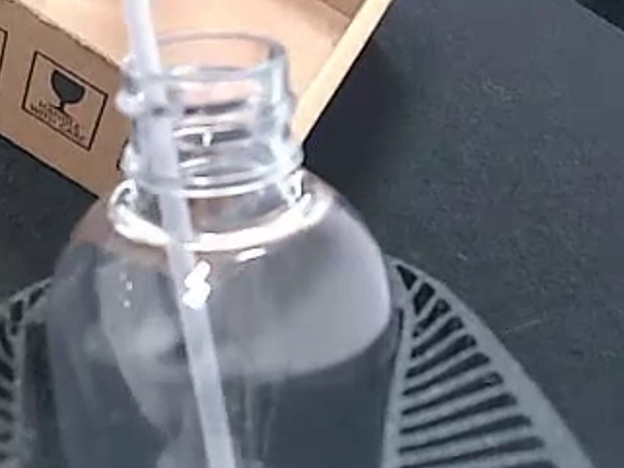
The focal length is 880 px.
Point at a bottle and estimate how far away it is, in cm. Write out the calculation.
Pixel: (300, 301)
Opposite edges: (49, 324), (397, 324)
Size in pixels = 397 - 49 = 348 px
Real size ~ 4.1 cm
Distance = focal length * real size / size in pixels = 880 * 4.1 / 348 = 10.4 cm
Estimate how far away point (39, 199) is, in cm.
24.1
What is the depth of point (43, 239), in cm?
23.3
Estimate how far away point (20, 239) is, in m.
0.231
